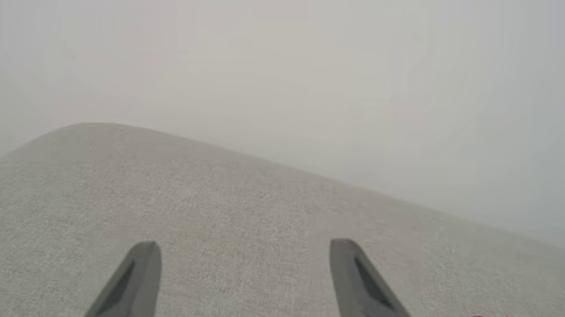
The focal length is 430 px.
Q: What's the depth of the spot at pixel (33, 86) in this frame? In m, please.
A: 0.744 m.
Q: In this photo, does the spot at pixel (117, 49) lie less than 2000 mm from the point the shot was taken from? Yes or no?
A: Yes.
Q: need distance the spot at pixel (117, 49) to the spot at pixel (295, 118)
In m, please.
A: 0.320 m.
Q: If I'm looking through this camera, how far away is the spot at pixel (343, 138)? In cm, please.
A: 74.4 cm.
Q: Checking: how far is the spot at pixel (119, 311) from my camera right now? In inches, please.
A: 3.0 in.
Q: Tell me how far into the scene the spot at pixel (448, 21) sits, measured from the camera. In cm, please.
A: 66.3 cm.
